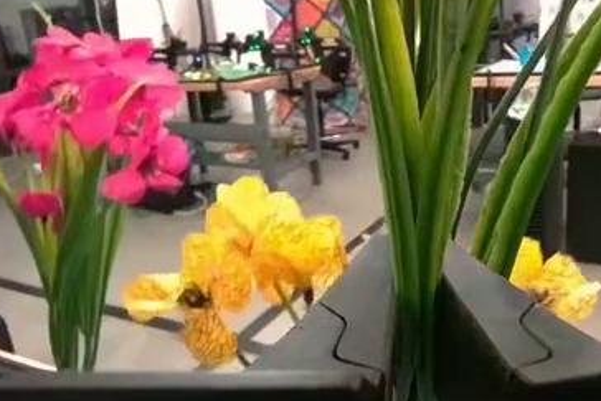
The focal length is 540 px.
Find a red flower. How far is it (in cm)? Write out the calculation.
Location: (159, 159)
Opposite edges: (126, 202), (178, 138)
Apparent size = √((178 − 126)² + (202 − 138)²) = 82 px
Actual size ≈ 3.4 cm
Distance from the camera = focal length × actual size / apparent size = 540 × 3.4 / 82 = 22.4 cm
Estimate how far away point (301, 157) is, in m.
3.87
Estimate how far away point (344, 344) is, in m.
0.06
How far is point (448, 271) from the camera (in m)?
0.09
